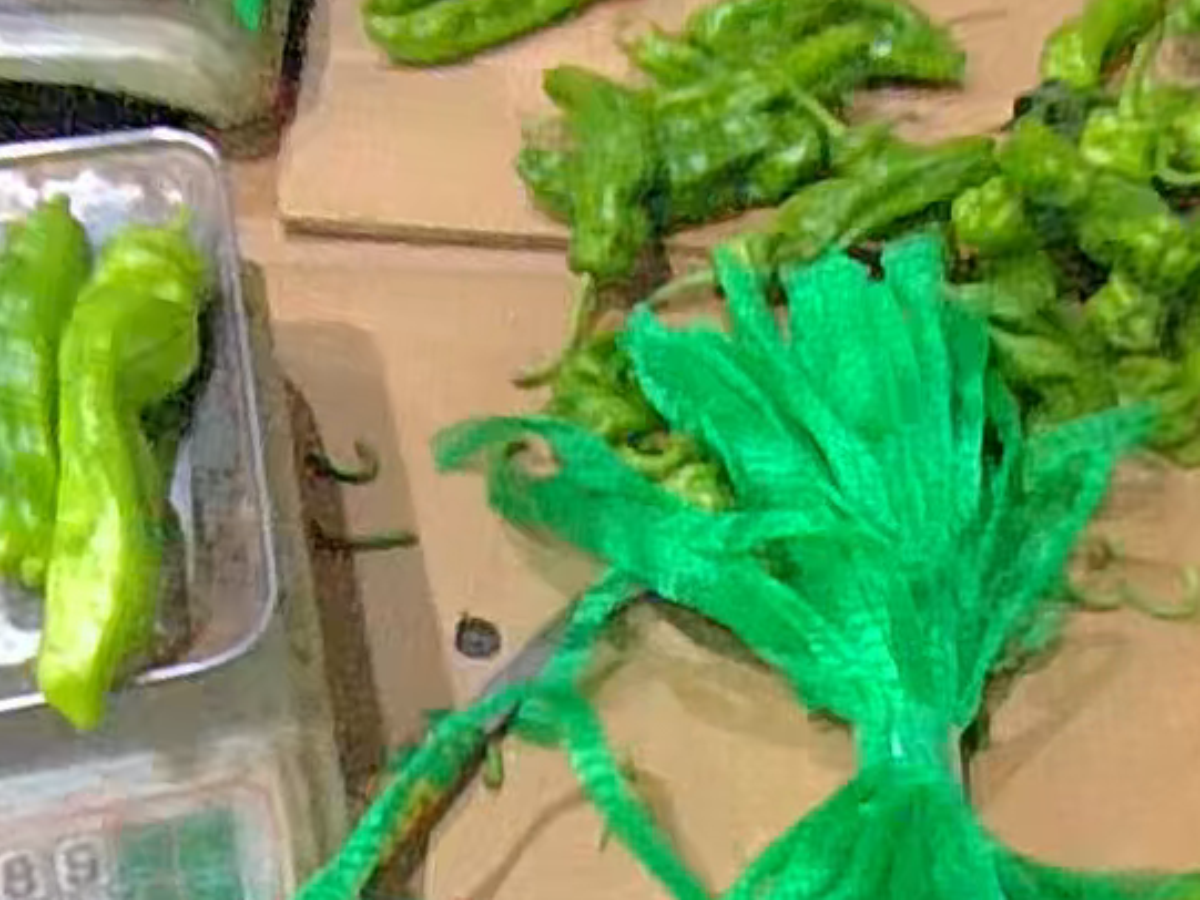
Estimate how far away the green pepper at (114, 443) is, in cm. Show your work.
Edges: (159, 223), (74, 726)
Physical size ≈ 14.8 cm
Size in the image = sqrt((159 - 74)^2 + (726 - 223)^2) = 510 px
Focal length ≈ 1440 px
Depth = focal length * physical size / size in the image = 1440 * 14.8 / 510 = 41.8 cm
